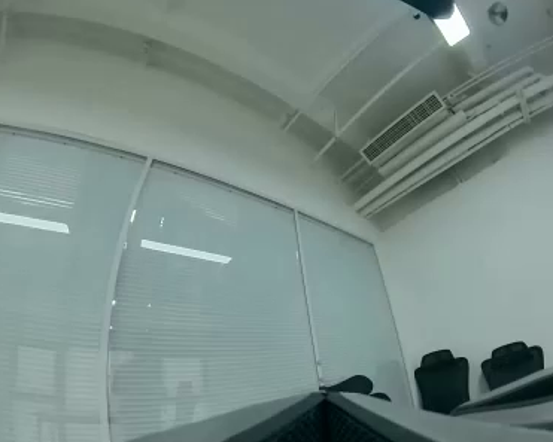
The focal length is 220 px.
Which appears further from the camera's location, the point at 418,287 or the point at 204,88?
the point at 204,88

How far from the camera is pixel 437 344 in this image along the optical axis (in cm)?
139.1

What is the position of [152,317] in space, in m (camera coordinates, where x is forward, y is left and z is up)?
(0.859, 0.539, -0.378)

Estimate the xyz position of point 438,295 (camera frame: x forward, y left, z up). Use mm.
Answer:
(1581, -1431, -604)

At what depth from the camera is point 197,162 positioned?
151.6 cm

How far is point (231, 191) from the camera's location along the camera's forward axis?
5.077ft

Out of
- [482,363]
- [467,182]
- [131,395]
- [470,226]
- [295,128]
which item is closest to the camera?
[131,395]

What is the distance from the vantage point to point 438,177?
208.0 centimetres

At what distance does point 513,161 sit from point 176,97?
299.3 centimetres

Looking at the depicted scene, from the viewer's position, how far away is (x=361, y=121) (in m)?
2.274

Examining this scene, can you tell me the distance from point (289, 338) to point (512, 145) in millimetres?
2669

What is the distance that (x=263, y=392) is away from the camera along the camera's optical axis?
0.863 meters

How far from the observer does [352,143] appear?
2.451 meters

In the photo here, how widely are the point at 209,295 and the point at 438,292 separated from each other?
1.867m

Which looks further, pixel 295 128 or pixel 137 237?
pixel 295 128

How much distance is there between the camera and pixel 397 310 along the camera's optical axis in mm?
1783

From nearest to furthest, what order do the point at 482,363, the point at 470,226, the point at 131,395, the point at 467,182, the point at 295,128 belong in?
the point at 131,395 → the point at 482,363 → the point at 470,226 → the point at 467,182 → the point at 295,128

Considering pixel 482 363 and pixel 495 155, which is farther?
pixel 495 155

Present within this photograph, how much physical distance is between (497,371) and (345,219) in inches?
73.76

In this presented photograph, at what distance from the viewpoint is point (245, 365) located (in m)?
0.913

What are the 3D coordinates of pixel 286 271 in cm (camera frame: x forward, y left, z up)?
(139.4, -6.1, -31.6)

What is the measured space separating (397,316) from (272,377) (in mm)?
1429

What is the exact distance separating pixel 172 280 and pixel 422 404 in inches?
82.59
